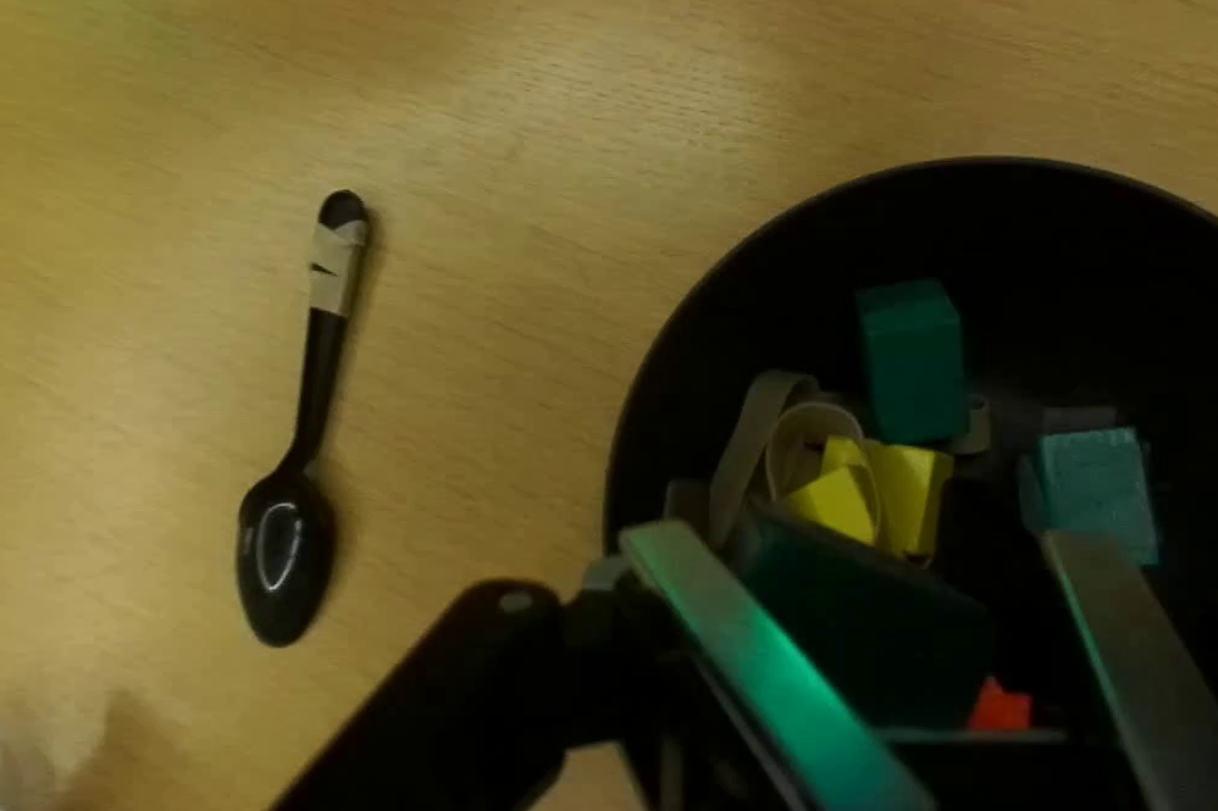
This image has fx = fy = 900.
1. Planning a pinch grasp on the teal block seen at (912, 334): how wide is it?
about 2.4 cm
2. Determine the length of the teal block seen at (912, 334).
about 4.3 cm
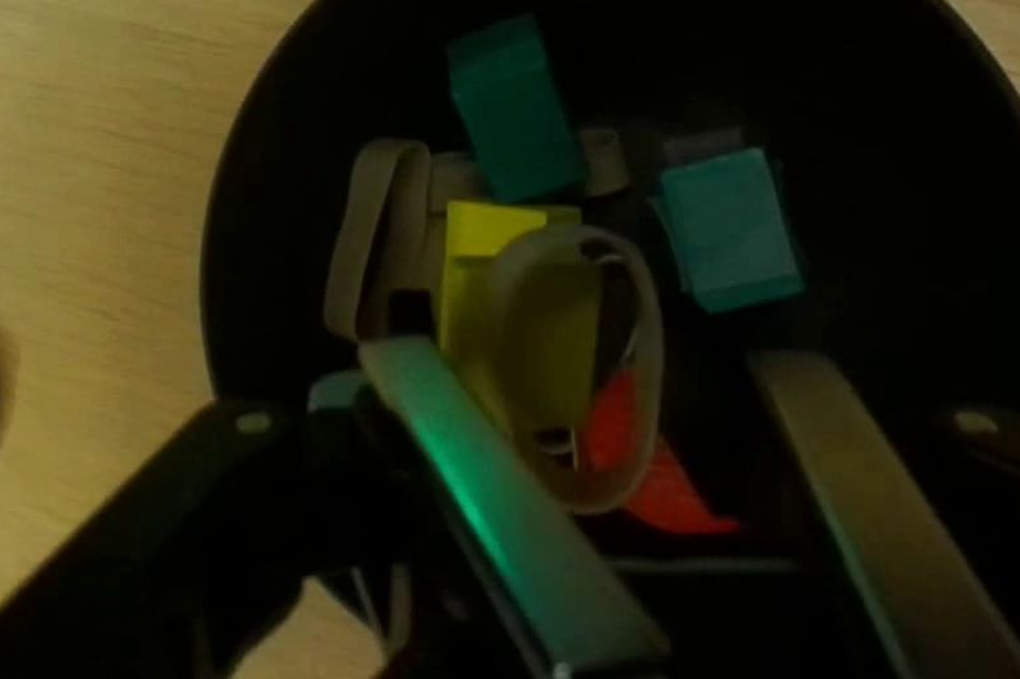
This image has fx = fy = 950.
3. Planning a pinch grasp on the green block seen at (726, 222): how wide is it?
about 2.4 cm
